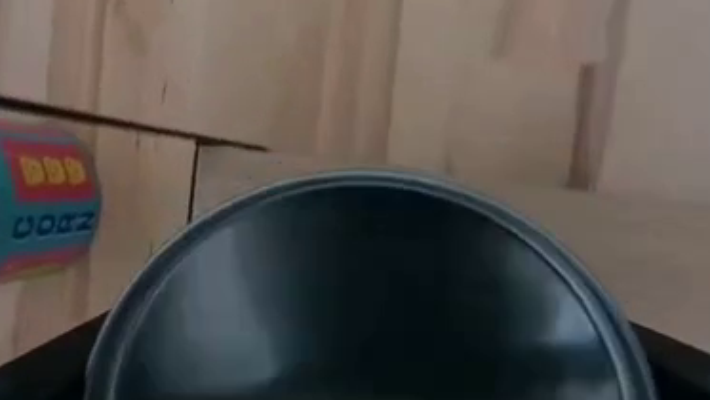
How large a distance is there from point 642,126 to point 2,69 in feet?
0.788

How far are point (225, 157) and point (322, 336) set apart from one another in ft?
0.350

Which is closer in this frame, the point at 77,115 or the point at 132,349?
the point at 132,349

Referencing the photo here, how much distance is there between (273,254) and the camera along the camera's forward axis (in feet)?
0.282

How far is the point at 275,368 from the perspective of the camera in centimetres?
8.6

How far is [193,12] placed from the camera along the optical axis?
22.8 cm

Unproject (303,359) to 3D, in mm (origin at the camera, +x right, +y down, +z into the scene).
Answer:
(-7, 22, 86)

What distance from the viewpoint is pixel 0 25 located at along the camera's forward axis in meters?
0.243

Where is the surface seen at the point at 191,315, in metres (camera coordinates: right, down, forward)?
(-0.023, 0.016, 0.085)

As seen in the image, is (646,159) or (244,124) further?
(244,124)

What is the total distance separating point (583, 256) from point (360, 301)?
0.095m

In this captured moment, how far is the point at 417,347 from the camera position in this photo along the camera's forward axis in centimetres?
8.7

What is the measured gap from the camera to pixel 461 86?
0.211 metres

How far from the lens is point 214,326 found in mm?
85

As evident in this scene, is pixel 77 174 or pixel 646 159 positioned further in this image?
pixel 77 174

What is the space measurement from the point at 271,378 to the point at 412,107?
0.144 metres

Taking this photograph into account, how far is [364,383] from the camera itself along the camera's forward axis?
86mm

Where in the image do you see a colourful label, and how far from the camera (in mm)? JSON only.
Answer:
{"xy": [54, 193], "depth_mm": 209}
